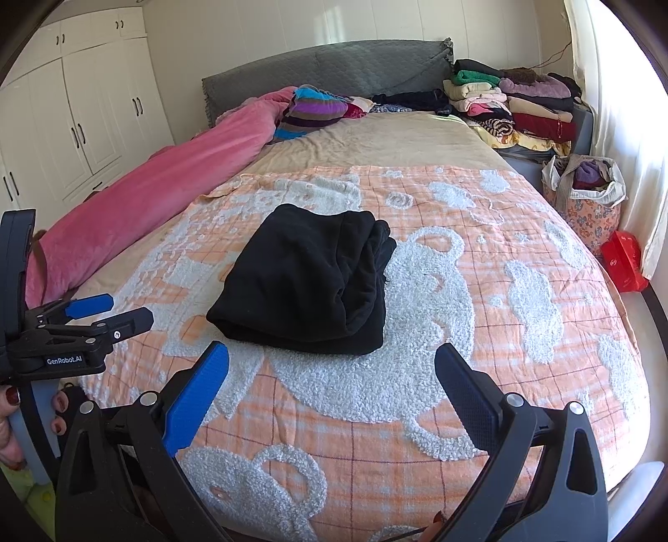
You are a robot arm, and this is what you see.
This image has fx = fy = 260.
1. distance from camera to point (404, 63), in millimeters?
approx. 1396 millimeters
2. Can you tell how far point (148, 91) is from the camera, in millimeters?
approx. 1680 millimeters
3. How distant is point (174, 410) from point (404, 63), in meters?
approx. 2.201 meters
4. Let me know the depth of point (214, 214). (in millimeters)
approx. 607 millimeters
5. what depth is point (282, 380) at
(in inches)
approx. 10.1 inches
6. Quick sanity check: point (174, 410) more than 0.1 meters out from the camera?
no
